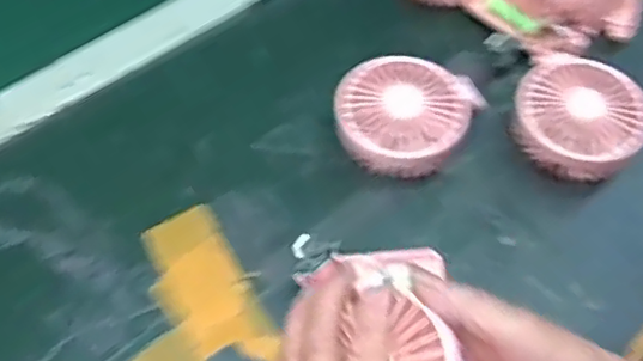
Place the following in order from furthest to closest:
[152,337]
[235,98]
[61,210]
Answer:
[235,98]
[61,210]
[152,337]

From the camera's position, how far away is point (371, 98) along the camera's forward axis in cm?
50.8

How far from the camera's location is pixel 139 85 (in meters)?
0.564

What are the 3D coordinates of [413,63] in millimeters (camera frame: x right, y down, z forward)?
(69, -87, 530)

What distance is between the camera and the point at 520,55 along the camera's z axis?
561 millimetres

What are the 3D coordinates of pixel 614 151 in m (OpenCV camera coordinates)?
(0.201, -0.020, 0.486)

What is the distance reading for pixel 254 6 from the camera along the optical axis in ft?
2.005

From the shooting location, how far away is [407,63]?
0.532 metres

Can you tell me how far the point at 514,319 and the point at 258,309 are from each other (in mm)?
191

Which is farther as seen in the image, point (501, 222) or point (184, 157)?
point (184, 157)

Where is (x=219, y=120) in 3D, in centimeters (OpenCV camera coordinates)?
(-8.0, -4.8, 57.4)

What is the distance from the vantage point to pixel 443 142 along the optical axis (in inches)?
19.50

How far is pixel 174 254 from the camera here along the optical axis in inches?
19.52

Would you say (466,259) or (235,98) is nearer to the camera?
(466,259)

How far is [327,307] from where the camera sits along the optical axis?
36.3 cm

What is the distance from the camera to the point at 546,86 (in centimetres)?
51.4

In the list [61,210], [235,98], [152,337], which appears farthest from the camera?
[235,98]

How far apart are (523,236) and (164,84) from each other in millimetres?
295

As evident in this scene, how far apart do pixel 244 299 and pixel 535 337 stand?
0.672 ft

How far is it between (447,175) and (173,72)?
8.99 inches

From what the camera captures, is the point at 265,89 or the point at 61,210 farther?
the point at 265,89

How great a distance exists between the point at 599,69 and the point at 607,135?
0.181ft

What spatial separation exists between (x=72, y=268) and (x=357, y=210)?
197mm
